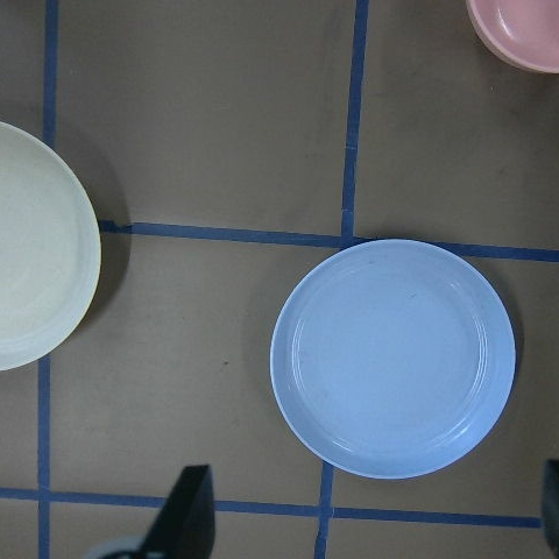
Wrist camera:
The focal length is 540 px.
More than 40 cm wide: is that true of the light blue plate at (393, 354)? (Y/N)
N
